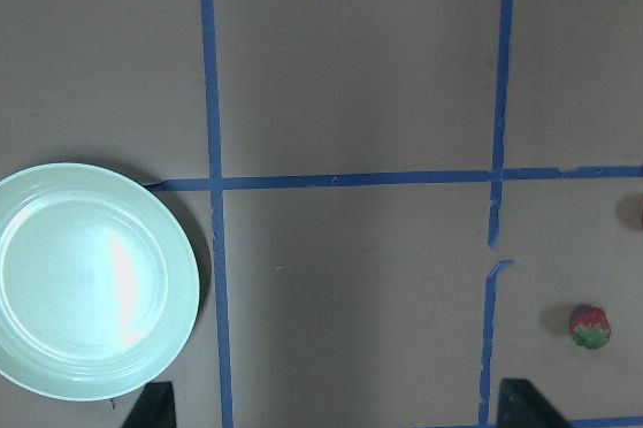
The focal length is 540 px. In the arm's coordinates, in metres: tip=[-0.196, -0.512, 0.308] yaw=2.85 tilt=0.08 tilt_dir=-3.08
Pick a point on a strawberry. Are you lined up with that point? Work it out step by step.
Strawberry: at (590, 328)
Going straight down, the gripper lands at: (292, 244)
Error right in the image ≈ 0.255 m
Error up in the image ≈ -0.077 m
Image right, in the arm's axes = (cos(yaw), sin(yaw)) = (cos(2.85), sin(2.85)) = (-0.958, 0.287)
Image up, in the arm's axes = (-sin(yaw), cos(yaw)) = (-0.287, -0.958)
Move = error right × image right + error up × image up = 0.255 × (-0.958, 0.287) + (-0.077) × (-0.287, -0.958) = (-0.222, 0.147) m
New position = tip + move = (-0.196, -0.512) + (-0.222, 0.147) = (-0.418, -0.365) m
Length of the move = √((-0.222)² + 0.147²) = 0.266 m
Lined up (within 0.02 m)? 0.266 ≥ 0.02, so no
